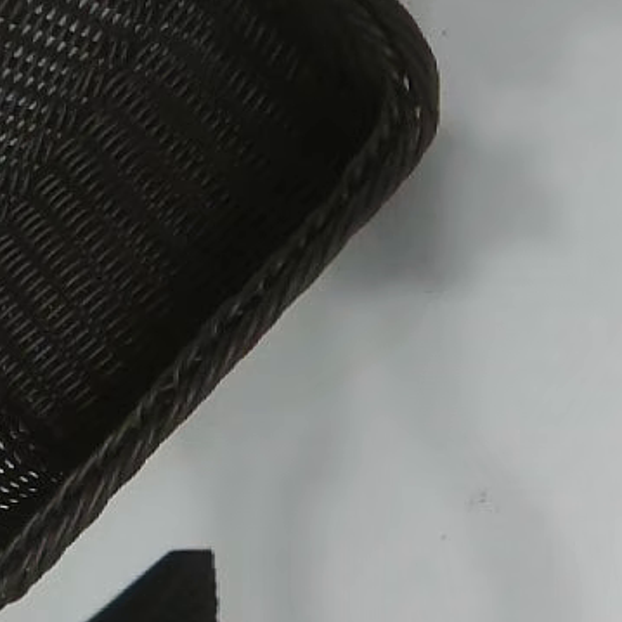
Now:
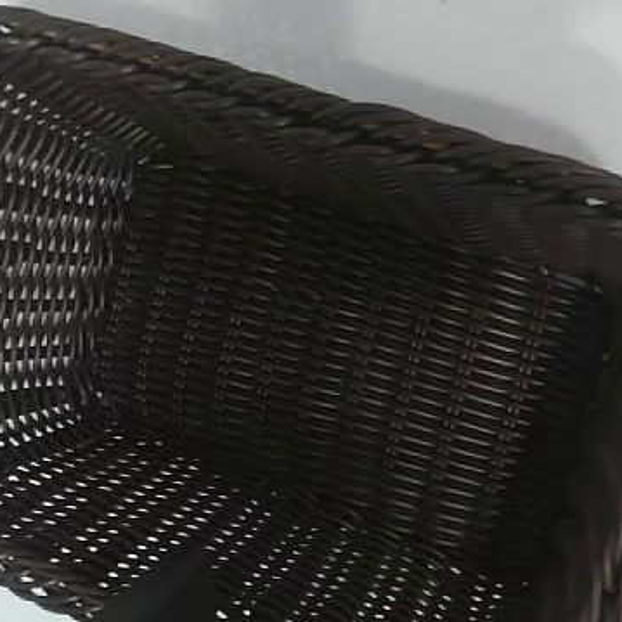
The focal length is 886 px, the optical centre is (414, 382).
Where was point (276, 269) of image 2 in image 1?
hidden
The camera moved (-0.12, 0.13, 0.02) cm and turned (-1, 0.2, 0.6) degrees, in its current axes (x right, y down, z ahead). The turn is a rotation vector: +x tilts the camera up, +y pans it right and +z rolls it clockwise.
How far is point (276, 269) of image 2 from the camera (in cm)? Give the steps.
In image 1: hidden, so can't triangulate
Depth by eye ≈ 37.5 cm
